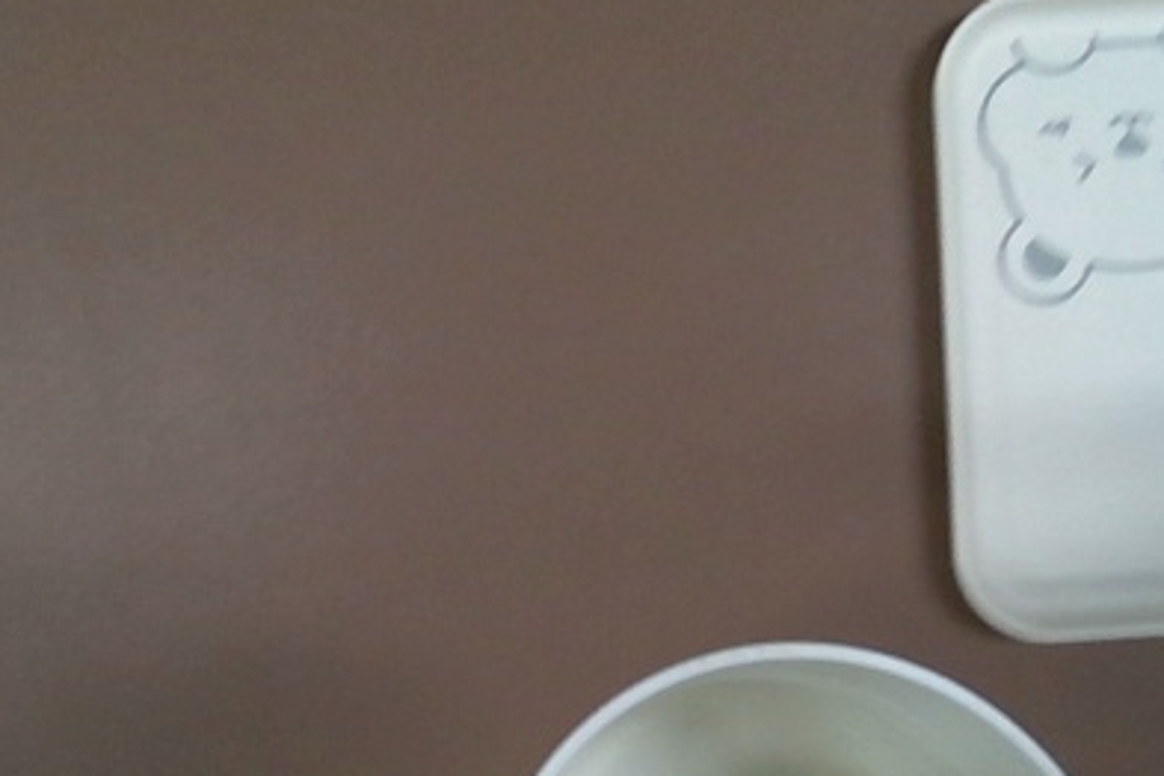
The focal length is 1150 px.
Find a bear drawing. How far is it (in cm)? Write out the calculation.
Location: (1126, 146)
Edge pixels: (1128, 38), (1140, 266)
Apparent size = √((1140 − 1128)² + (266 − 38)²) = 228 px
Real size ≈ 7.8 cm
Distance from the camera = focal length × real size / apparent size = 1150 × 7.8 / 228 = 39.3 cm
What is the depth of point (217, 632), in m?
0.42
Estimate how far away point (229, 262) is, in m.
0.41
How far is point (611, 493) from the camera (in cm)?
41.1
